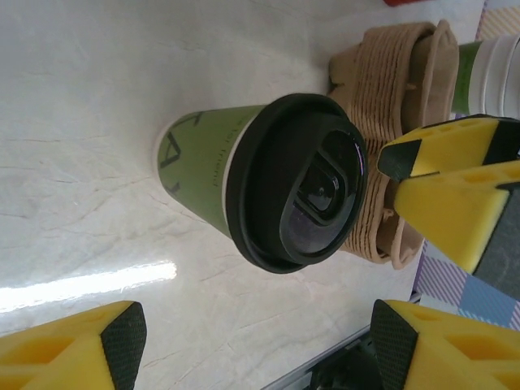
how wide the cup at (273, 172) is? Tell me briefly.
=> 10.7 cm, roughly.
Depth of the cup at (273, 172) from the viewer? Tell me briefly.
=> Around 12.9 cm.
